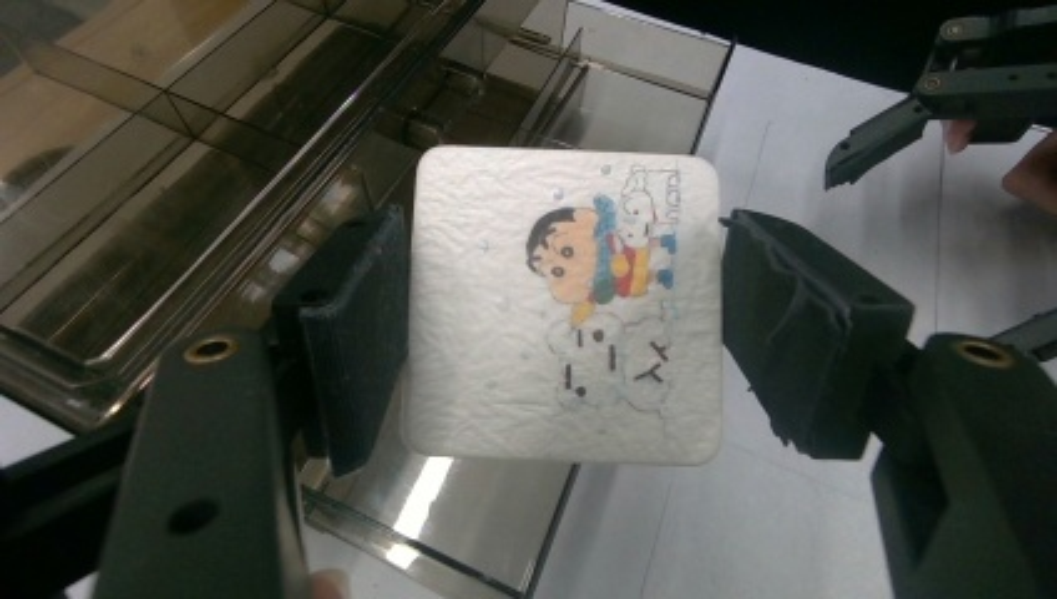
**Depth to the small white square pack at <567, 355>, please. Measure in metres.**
0.092 metres

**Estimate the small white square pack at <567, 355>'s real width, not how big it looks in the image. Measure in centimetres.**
5.3 centimetres

